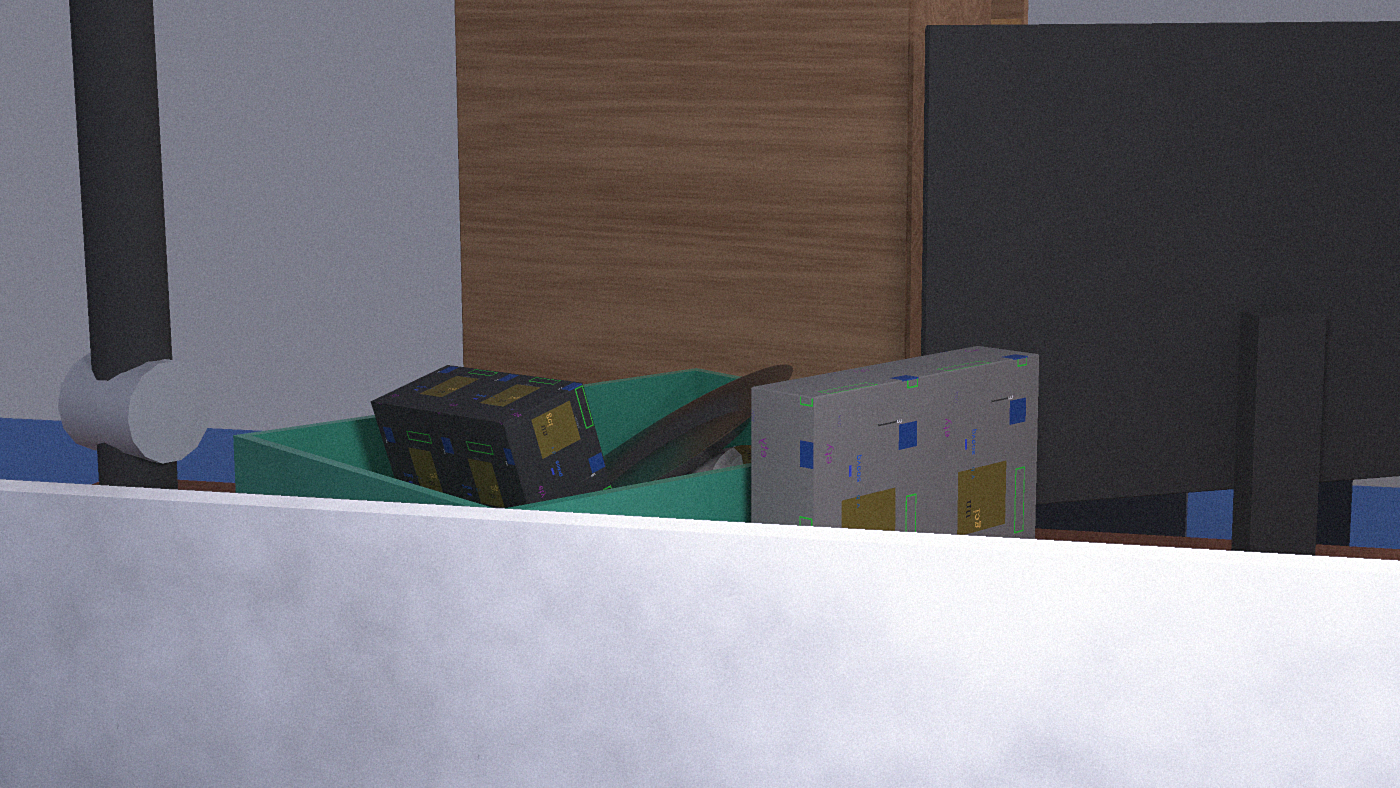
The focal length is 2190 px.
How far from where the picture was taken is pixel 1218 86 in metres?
1.547

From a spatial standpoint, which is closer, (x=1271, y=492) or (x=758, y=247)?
(x=1271, y=492)

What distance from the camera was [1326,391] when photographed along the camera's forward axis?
63.61 inches

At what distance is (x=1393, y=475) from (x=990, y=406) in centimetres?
42.9

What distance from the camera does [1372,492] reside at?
565.5cm

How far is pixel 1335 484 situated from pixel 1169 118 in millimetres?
3012

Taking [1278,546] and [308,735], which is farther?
[1278,546]

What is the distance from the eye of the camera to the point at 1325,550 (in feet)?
6.637

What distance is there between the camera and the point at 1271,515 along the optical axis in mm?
1589

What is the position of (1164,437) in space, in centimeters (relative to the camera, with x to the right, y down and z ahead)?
(33.6, 3.1, 158.2)

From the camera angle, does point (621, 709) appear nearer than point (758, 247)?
Yes

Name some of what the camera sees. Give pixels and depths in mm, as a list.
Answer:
- monitor (1177, 251): 1560 mm

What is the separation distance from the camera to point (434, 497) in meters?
1.265

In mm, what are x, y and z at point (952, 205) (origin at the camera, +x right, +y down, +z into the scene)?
(173, -129, 1502)

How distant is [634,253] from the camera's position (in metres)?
1.887

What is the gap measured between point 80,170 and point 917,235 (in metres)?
0.658

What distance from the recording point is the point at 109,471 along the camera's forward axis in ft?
5.503

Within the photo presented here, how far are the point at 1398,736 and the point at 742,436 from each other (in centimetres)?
87.0
